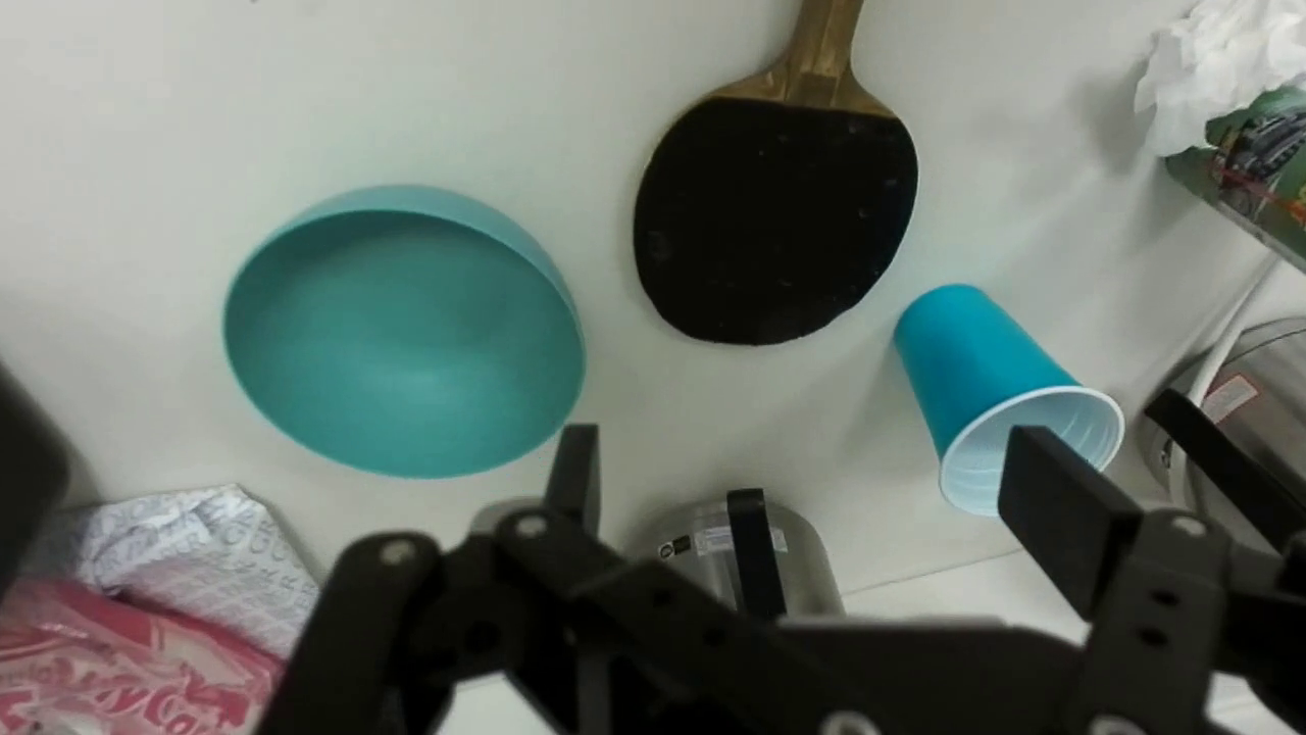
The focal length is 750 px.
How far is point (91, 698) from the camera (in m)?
0.432
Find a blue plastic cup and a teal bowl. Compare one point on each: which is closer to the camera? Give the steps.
Blue plastic cup: at (991, 386), depth ≈ 37.9 cm
Teal bowl: at (401, 328), depth ≈ 42.4 cm
Comparison: 37.9 < 42.4
Closer to the camera: blue plastic cup
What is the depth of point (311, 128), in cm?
35.7
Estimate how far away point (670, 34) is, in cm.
34.3
